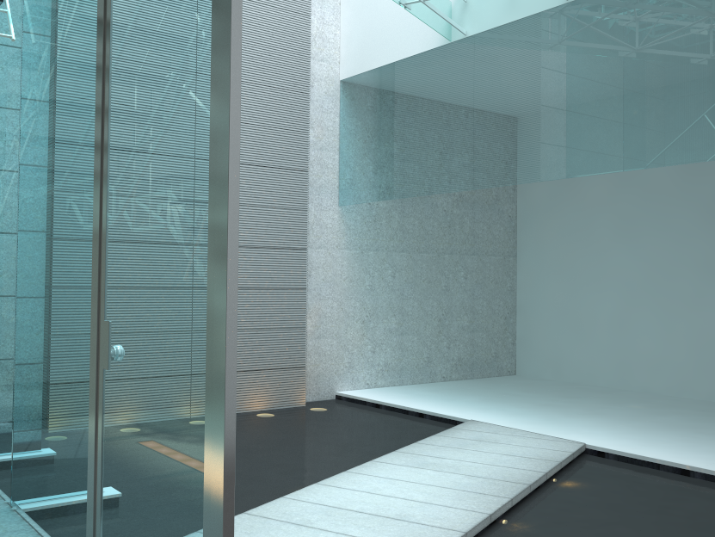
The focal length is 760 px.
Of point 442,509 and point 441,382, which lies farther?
point 441,382

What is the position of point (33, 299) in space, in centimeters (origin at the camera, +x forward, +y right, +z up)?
(285, -123, -12)

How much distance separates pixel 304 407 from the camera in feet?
19.6

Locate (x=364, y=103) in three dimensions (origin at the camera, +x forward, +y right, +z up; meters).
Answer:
(6.23, 0.05, 1.35)

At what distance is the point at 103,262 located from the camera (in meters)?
2.26

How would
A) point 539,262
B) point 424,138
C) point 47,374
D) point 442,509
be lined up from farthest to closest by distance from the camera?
point 539,262, point 424,138, point 442,509, point 47,374

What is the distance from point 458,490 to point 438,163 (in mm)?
2745

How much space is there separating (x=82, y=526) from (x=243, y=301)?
3361mm

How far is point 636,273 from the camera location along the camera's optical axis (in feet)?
22.5

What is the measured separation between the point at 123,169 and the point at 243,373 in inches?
145

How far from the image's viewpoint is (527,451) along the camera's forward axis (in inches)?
169

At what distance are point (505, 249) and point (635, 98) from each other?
11.6ft

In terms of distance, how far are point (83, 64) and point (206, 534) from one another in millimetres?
1576

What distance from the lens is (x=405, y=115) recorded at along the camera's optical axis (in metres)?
5.83

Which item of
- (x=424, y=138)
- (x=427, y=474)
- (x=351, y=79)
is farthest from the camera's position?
(x=351, y=79)

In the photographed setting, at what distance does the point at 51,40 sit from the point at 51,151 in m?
0.42

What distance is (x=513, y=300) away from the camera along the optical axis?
786cm

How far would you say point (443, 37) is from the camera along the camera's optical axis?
18.1 feet

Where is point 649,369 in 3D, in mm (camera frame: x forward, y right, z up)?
(6736, 2524, -875)

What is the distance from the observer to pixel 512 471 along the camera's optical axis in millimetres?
3832

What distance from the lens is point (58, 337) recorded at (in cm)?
260

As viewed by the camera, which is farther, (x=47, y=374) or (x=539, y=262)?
(x=539, y=262)

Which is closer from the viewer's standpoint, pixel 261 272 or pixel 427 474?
pixel 427 474
